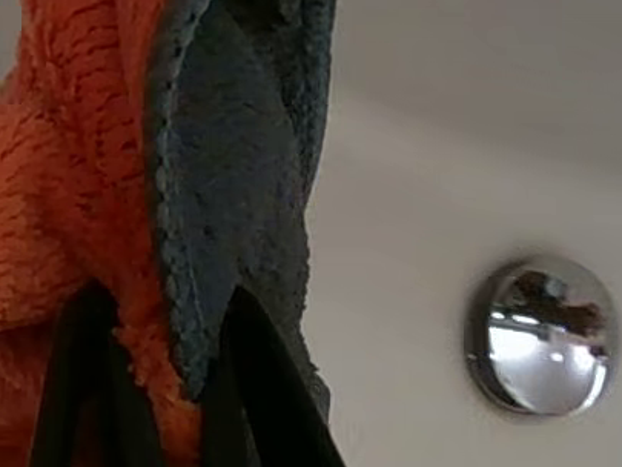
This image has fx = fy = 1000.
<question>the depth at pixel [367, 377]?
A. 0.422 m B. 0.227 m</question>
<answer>A</answer>
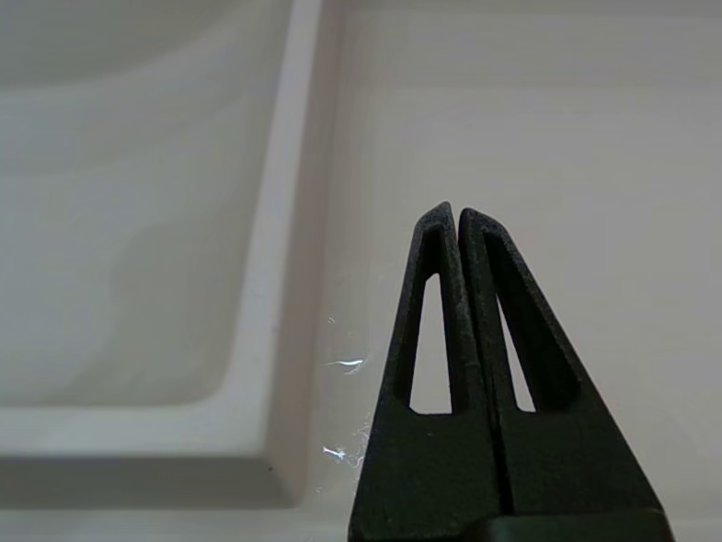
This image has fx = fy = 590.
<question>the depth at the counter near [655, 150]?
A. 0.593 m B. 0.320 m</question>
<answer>B</answer>
